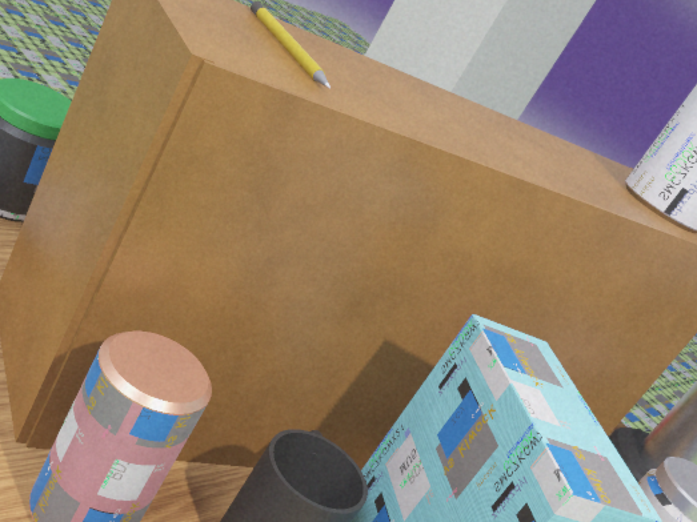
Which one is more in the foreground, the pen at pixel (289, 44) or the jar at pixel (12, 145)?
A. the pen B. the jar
A
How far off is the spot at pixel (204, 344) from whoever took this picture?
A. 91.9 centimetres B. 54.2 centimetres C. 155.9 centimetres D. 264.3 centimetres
B
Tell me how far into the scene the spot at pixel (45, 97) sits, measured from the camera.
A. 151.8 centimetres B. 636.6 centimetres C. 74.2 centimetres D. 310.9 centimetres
C
